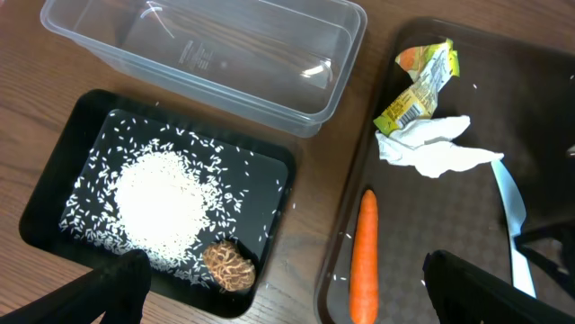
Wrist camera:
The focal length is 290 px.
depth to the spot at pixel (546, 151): 35.0 cm
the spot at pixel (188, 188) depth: 35.5 cm
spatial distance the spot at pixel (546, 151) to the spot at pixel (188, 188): 43.8 cm
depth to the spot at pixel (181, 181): 35.7 cm
